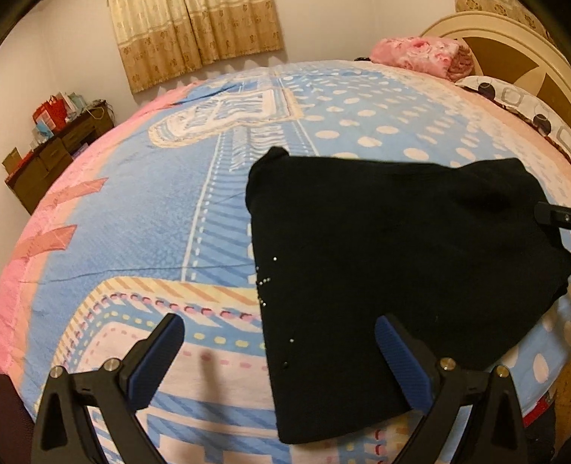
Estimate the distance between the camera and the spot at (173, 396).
Around 10.3 centimetres.
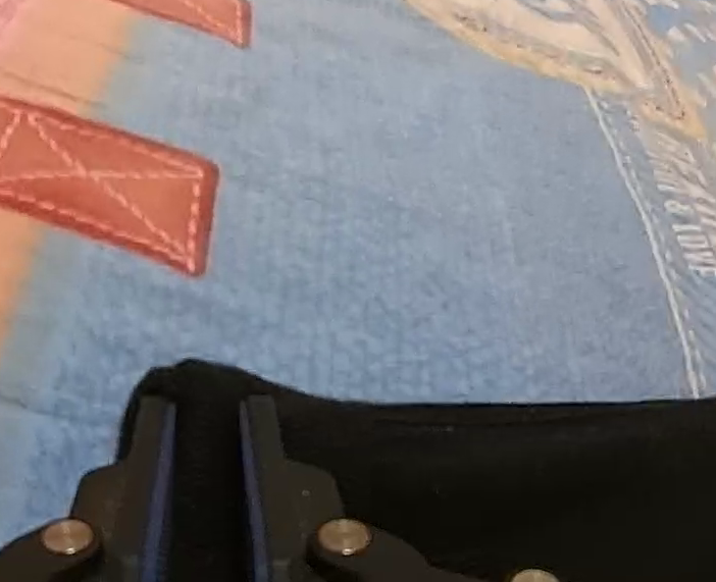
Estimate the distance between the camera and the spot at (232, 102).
Around 22.1 centimetres.
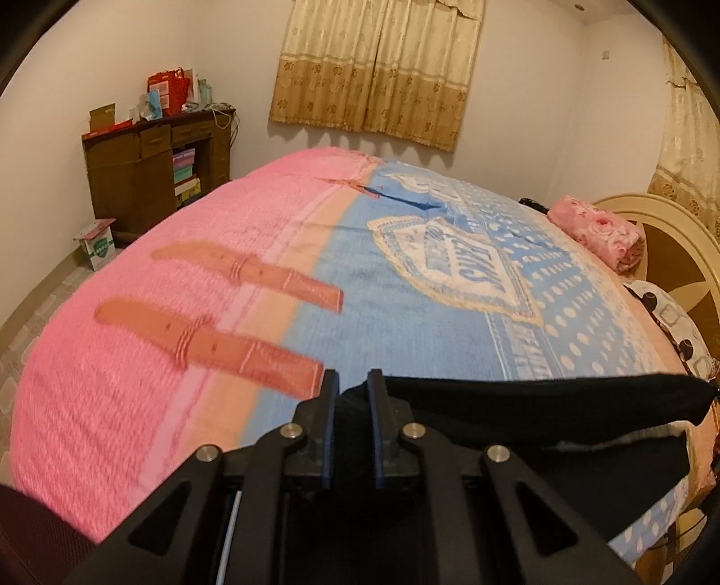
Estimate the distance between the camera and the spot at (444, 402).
Around 13.5 centimetres.
